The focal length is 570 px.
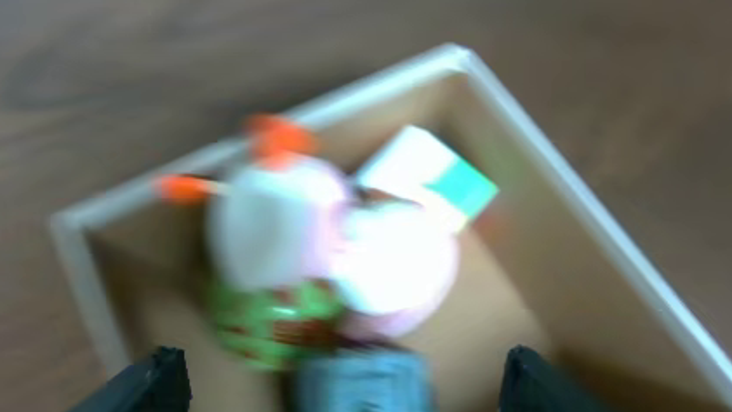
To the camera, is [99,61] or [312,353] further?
[99,61]

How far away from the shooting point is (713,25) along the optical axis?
0.419m

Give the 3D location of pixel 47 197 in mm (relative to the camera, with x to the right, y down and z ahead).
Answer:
(-185, -5, 316)

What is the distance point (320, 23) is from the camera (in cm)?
38.9

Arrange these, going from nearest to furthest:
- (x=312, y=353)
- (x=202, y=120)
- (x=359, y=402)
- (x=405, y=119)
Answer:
1. (x=359, y=402)
2. (x=312, y=353)
3. (x=405, y=119)
4. (x=202, y=120)

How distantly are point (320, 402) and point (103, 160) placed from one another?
0.209 meters

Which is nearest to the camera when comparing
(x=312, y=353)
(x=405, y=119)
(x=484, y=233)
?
(x=312, y=353)

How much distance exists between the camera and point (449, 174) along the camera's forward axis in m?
0.284

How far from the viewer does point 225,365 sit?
0.937 feet

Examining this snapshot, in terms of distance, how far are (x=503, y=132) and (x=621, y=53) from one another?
20.3cm

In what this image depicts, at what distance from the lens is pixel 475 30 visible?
39.8cm

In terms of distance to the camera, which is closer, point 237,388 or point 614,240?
point 614,240

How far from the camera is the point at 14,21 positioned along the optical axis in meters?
0.367

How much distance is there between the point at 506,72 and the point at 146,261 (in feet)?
0.849

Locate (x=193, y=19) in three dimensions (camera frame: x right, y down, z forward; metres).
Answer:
(-0.120, -0.130, 0.381)

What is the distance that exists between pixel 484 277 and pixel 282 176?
0.155 m

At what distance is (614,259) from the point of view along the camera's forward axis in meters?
0.227

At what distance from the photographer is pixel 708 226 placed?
346 millimetres

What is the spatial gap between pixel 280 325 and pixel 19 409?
146mm

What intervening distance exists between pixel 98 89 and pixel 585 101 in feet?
1.045

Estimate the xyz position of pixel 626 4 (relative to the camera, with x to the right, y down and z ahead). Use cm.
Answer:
(19.3, -15.0, 42.1)

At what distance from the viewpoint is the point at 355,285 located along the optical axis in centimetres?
23.5

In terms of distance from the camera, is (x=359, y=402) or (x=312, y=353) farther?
(x=312, y=353)
